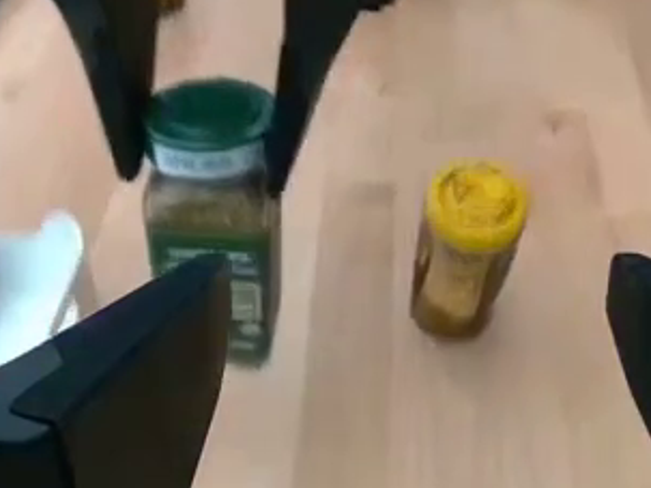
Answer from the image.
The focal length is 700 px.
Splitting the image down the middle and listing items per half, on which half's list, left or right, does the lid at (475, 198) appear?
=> right
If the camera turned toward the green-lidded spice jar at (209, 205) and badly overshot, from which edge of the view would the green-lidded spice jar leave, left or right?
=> right
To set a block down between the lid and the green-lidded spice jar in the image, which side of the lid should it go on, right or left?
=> left
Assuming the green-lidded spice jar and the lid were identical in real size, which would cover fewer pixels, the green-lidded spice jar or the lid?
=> the lid
